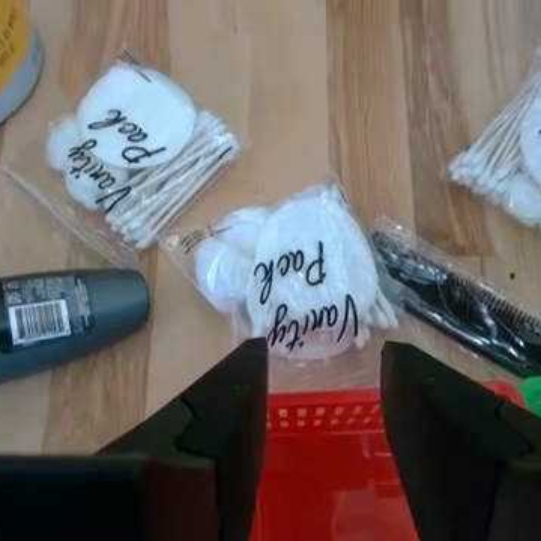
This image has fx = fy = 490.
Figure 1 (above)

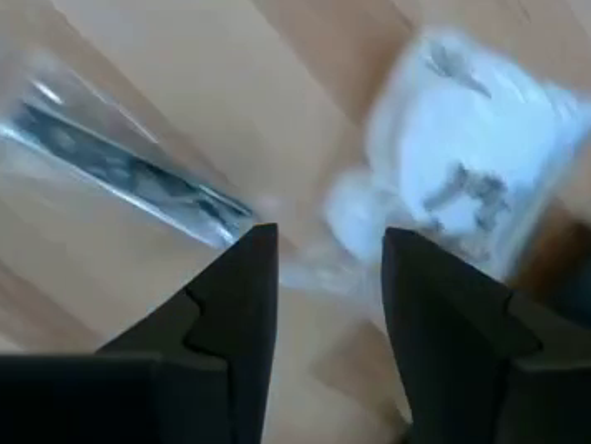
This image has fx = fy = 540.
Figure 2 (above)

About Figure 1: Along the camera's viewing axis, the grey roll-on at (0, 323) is 8 inches out.
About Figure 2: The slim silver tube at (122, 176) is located 3 inches from the end effector's fingertips.
